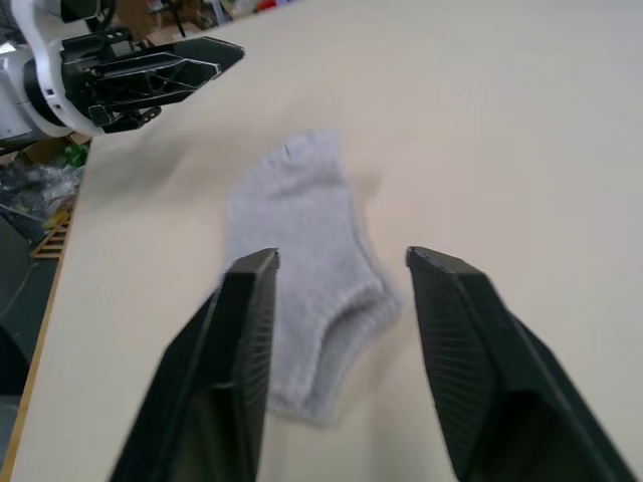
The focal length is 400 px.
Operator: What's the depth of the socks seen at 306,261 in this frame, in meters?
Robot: 0.204 m
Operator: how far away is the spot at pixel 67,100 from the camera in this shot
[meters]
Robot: 0.244 m
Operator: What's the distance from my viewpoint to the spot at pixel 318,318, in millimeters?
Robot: 175 mm
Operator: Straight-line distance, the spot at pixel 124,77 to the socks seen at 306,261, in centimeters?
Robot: 16.4 cm
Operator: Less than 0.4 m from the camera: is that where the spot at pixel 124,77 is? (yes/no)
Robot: yes
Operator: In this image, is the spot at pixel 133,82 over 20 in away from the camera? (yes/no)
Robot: no
